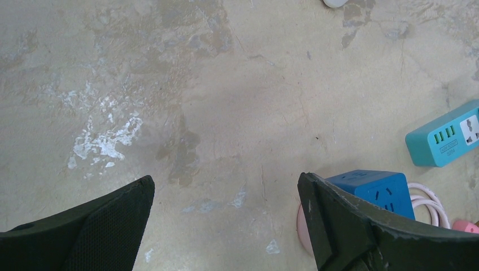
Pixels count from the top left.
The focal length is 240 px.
Question: Horizontally speaking, is the round pink socket at 300,228 right of the tool tip?
Answer: Yes.

Question: lateral offset of the teal power strip at 441,140 from the gripper fingers (inches)?
Answer: Right 10.5 in.

Question: How far past the fingertips, in the pointing direction, is the round pink socket at 300,228 (inches)?
Answer: 1.1 in.

